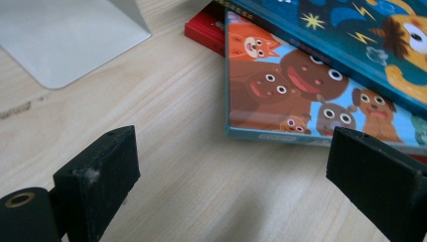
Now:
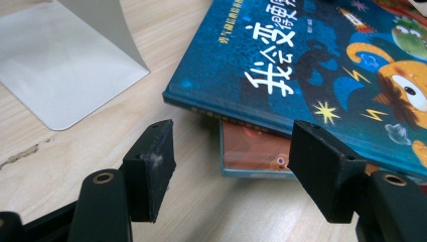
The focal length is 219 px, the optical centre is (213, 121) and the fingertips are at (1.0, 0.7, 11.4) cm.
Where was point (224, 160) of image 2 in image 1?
[229, 119]
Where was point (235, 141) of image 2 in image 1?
[242, 101]
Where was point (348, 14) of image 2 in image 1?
out of view
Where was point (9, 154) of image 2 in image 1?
out of view
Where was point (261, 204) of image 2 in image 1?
[267, 172]
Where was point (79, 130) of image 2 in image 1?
[74, 90]
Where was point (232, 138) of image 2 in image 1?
[239, 97]
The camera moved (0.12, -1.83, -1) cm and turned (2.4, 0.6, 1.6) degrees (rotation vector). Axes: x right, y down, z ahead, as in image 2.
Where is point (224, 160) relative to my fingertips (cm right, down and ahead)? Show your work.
Match in image 1: (229, 119)
Lens distortion: small
Without the rotation = (229, 119) rotated by (-2.4, -0.6, -1.6) degrees = (227, 128)
Disparity in y = 128 - 160 = -32 px
Pixels from centre = 128 - 121 = 7 px
Depth = (focal length * move down - pixels from centre * move ahead) / disparity = (219 * (-1.83) - 7 * (-1)) / (-32) = (-400.77 - (-7)) / (-32) = -393.77 / (-32) = 12.3 cm
Right of the camera = (x - centre x) * depth / focal length = (224 - 213) * 12.3 / 219 = 0.6 cm
Down from the camera = (y - centre y) * depth / focal length = (160 - 121) * 12.3 / 219 = 2.2 cm
Offset = (right, down, depth) - fingertips = (0.6, 2.2, 12.3) - (1.0, 0.7, 11.4) = (-0.4, 1.5, 0.9) cm
Between the fingers? maybe
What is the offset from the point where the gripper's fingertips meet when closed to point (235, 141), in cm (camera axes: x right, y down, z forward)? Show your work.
Match in image 1: (242, 101)
Lens distortion: small
Without the rotation = (242, 101) rotated by (-2.4, -0.6, -1.6) degrees = (239, 109)
Disparity in y = 109 - 141 = -32 px
Pixels from centre = 109 - 121 = -12 px
Depth = (focal length * move down - pixels from centre * move ahead) / disparity = (219 * (-1.83) - (-12) * (-1)) / (-32) = (-400.77 - 12) / (-32) = -412.77 / (-32) = 12.9 cm
Right of the camera = (x - centre x) * depth / focal length = (235 - 213) * 12.9 / 219 = 1.3 cm
Down from the camera = (y - centre y) * depth / focal length = (141 - 121) * 12.9 / 219 = 1.2 cm
Offset = (right, down, depth) - fingertips = (1.3, 1.2, 12.9) - (1.0, 0.7, 11.4) = (0.3, 0.5, 1.5) cm
Between the fingers? maybe
